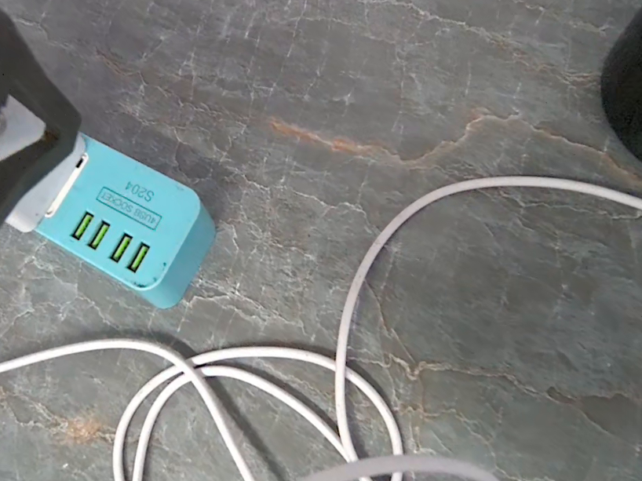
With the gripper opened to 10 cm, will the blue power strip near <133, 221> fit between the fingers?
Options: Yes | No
Yes
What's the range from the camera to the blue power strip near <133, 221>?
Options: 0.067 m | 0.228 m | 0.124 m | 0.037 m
0.228 m
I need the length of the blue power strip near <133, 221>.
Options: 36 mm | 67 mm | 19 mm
67 mm
